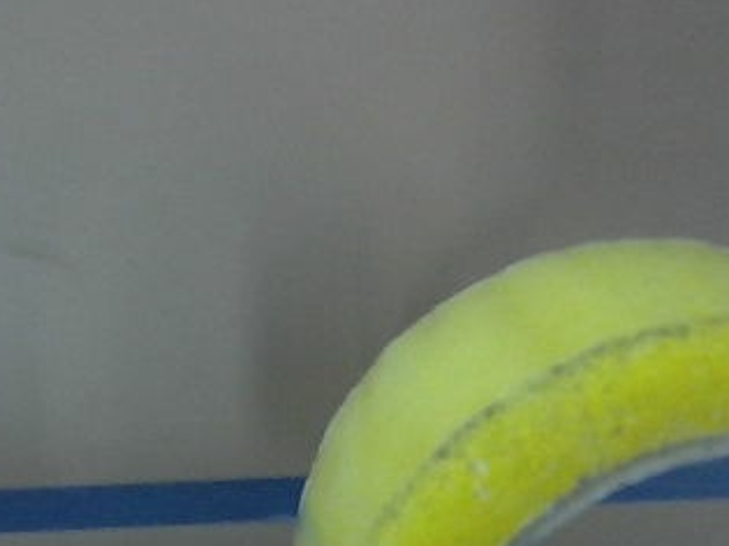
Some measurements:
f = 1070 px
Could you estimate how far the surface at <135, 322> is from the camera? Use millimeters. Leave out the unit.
238
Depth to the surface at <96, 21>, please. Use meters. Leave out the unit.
0.230
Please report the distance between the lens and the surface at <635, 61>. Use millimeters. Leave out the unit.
244
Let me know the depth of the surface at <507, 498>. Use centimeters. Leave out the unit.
12.2
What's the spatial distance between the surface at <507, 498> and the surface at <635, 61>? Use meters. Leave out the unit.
0.148
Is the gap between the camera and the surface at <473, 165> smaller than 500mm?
Yes
